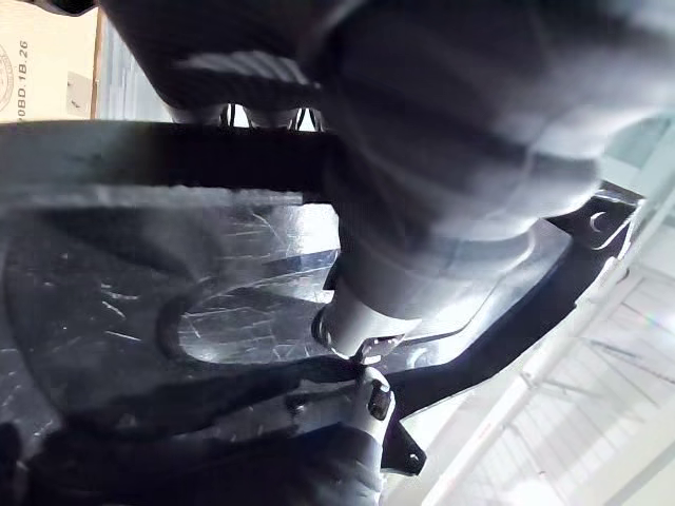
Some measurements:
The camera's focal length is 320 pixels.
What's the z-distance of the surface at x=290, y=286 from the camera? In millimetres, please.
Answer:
About 115 millimetres.
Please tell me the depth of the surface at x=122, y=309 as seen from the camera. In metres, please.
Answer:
About 0.091 metres.
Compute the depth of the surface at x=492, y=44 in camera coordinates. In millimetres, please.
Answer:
About 39 millimetres.
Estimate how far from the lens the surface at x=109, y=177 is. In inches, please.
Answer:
About 2.8 inches.
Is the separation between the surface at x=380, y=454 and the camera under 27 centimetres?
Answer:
Yes.
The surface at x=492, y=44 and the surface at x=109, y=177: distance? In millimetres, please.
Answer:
About 77 millimetres.
